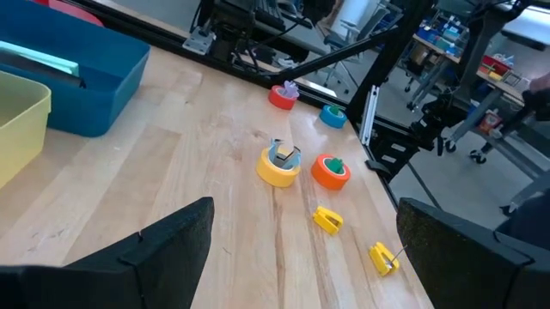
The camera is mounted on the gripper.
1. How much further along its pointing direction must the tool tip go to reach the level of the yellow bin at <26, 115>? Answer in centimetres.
Approx. 13.5 cm
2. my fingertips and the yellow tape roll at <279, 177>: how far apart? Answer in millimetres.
Approx. 283 mm
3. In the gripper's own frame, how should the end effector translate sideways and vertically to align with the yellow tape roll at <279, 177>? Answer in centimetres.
Left 0.8 cm; down 10.4 cm
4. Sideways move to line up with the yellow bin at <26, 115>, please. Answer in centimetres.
Left 22.5 cm
